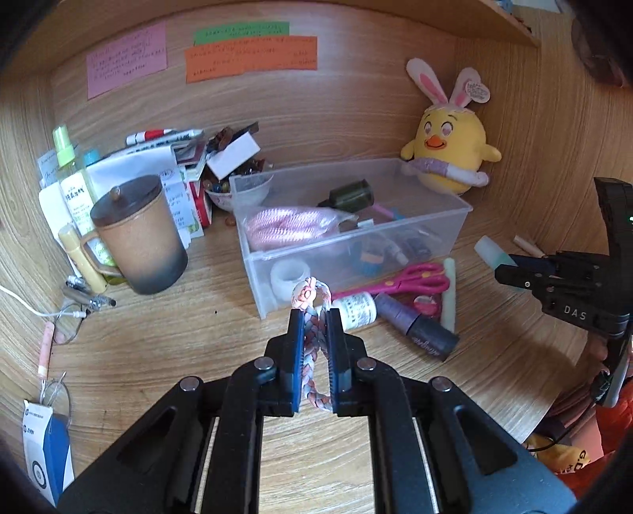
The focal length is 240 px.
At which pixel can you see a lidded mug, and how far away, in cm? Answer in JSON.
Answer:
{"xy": [138, 233], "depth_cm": 18.8}

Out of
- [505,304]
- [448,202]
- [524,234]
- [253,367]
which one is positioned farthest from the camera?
[524,234]

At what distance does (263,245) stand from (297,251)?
26mm

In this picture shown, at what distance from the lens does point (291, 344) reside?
0.085 meters

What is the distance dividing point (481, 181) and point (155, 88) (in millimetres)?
548

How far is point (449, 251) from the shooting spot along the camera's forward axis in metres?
0.291

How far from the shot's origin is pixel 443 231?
25.1 centimetres

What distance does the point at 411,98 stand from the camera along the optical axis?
0.393 metres

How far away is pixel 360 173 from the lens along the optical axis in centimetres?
34.4

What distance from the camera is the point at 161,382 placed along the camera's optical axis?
163mm

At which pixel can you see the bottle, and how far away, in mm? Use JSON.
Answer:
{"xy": [492, 253], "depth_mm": 193}

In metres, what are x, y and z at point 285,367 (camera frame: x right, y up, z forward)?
(-0.010, -0.036, 0.073)

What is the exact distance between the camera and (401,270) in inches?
10.70

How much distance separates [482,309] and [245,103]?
1.427ft

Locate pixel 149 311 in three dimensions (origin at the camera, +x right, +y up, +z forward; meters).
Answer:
(-0.187, -0.062, 0.220)

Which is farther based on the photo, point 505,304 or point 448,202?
point 448,202

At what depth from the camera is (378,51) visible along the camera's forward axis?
31.2 cm

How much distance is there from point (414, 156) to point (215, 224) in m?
0.401

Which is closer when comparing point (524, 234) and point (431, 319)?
point (431, 319)

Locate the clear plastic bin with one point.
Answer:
(454, 225)
